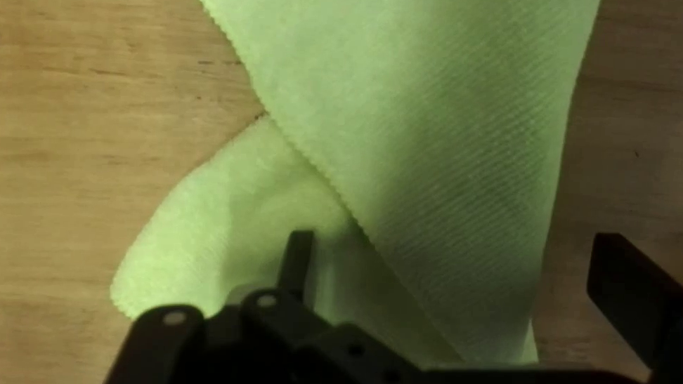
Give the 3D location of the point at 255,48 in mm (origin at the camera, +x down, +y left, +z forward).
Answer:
(-45, 27, 161)

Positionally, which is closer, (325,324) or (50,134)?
(325,324)

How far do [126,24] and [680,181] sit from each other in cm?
19.0

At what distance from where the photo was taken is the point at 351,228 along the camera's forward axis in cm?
16.2

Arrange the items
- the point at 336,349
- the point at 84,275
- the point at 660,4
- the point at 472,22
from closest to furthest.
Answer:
1. the point at 336,349
2. the point at 472,22
3. the point at 660,4
4. the point at 84,275

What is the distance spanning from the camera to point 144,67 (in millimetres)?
172

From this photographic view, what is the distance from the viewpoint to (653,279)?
126mm

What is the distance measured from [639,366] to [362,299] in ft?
0.344

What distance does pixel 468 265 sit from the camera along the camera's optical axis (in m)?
0.147

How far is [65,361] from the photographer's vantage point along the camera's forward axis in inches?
7.66

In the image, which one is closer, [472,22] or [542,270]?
[472,22]

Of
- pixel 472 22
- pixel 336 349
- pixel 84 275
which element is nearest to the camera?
pixel 336 349

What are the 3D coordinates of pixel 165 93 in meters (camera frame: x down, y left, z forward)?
(-0.033, 0.059, 0.173)

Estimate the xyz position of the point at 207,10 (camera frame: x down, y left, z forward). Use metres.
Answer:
(-0.058, 0.042, 0.164)

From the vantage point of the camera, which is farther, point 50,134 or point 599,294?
point 50,134

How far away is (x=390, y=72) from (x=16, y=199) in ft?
0.452

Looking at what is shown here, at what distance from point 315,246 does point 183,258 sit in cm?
4.9

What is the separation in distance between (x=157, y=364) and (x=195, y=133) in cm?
9.6

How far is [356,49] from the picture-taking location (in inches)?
5.87

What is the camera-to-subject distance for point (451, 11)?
13.8 centimetres

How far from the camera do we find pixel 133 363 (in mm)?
95

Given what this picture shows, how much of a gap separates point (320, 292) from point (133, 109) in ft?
0.287

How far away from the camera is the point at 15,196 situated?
0.183m
